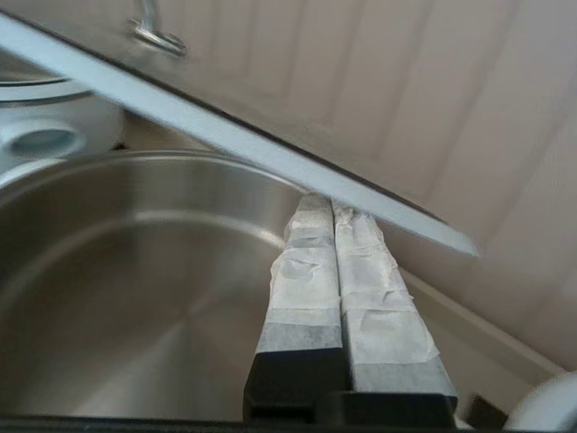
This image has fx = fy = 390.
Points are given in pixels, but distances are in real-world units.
What is the direct line distance between the spot at <490, 61> and the spot at <556, 119>? Roughly is fine.
Around 3 inches
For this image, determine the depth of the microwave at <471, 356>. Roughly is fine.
Not in view
Find the depth of the pot bowl at <94, 270>. Roughly is fine.
Around 14 inches
What is the distance between the camera and the spot at <226, 257>? Roughly is fine.
Around 16 inches
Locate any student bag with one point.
Not in view
